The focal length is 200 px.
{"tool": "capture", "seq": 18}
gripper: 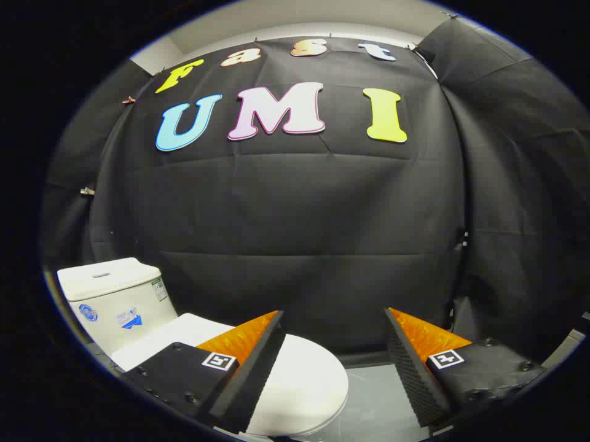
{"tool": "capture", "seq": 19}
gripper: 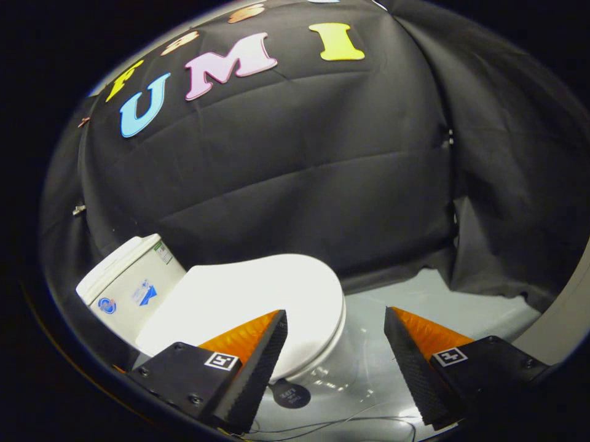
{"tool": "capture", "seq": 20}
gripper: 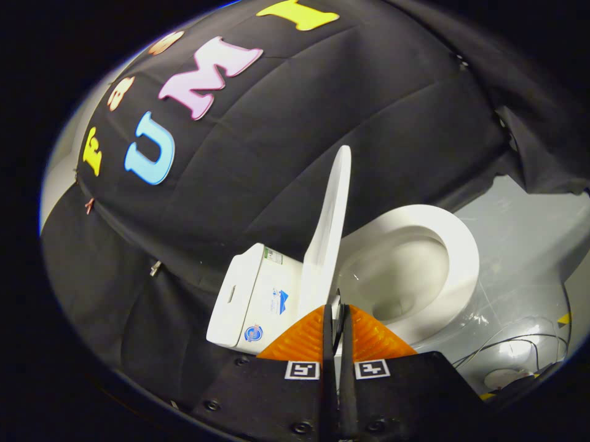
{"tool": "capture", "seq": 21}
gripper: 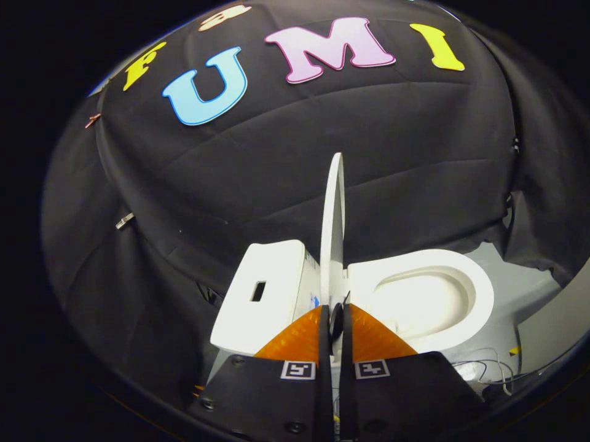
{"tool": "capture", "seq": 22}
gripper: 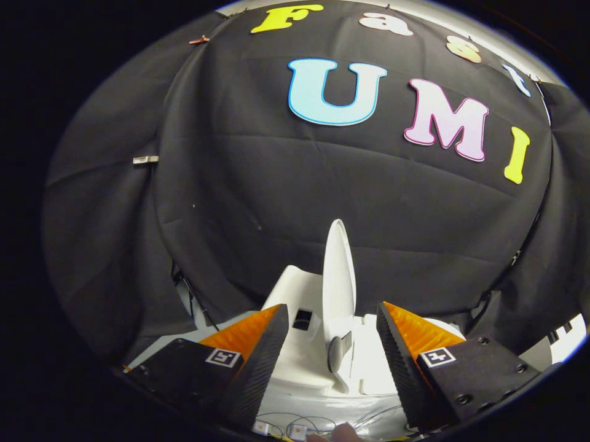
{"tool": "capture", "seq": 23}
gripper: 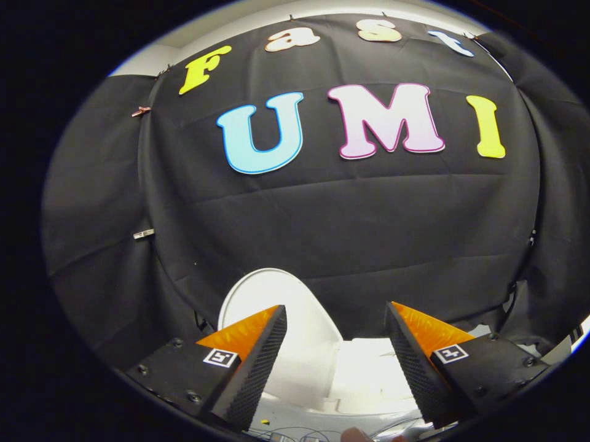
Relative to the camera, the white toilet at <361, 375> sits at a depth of 37.6 centimeters.
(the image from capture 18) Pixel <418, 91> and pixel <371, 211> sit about 73.1 centimeters from each other.
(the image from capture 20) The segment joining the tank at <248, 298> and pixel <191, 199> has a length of 56.6 centimeters.
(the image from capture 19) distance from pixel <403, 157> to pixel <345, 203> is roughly 29.3 centimeters
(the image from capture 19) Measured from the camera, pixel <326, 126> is 59.5 centimeters away.
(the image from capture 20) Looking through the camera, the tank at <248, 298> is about 47.2 centimeters away.
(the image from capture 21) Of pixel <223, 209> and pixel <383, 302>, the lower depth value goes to pixel <383, 302>.
